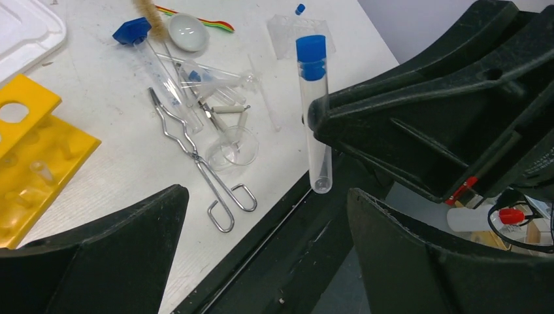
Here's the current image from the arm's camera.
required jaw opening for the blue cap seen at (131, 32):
0.048 m.
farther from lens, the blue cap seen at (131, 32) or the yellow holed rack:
The blue cap.
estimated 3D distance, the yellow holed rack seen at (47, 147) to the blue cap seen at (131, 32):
0.182 m.
